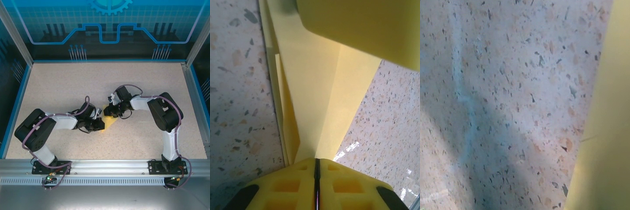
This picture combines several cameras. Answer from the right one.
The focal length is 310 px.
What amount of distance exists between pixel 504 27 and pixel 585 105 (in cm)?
4.7

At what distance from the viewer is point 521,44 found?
0.365ft

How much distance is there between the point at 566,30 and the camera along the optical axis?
0.09 m

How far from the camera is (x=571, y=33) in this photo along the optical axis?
8.8cm

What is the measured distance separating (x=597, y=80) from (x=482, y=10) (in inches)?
2.67

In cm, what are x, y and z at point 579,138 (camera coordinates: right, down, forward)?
(1.7, 1.0, 9.5)

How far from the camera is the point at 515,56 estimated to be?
4.57 inches

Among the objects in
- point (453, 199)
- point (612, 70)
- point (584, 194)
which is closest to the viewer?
point (612, 70)

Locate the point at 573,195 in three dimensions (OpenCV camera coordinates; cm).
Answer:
(1.6, 3.0, 10.3)

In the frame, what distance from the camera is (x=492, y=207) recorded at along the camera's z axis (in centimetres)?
16.8

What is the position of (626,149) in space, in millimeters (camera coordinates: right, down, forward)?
(26, 11, 77)

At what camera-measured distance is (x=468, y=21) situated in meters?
0.14

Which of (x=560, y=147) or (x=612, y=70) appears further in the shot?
(x=560, y=147)

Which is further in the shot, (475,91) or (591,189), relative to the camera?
(475,91)

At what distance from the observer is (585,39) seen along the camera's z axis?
0.275ft

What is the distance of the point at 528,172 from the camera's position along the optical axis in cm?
12.7

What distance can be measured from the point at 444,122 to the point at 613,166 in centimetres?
14.2

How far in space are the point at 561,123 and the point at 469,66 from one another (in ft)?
0.23

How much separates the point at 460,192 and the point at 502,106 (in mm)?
101

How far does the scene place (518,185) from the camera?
5.38 inches

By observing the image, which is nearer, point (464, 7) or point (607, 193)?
point (607, 193)

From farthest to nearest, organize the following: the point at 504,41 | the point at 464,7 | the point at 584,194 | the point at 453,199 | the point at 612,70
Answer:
the point at 453,199, the point at 464,7, the point at 504,41, the point at 584,194, the point at 612,70
